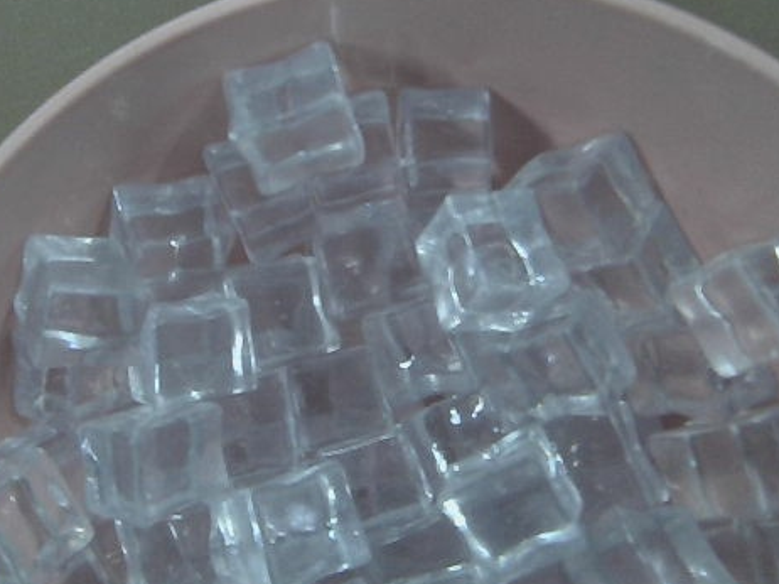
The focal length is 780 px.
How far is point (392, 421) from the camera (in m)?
0.168
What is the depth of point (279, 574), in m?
0.163
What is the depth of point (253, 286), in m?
0.173
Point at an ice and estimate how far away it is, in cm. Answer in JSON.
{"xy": [295, 130], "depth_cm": 16.2}
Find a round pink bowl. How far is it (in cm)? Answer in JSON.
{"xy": [580, 58], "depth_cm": 14.8}
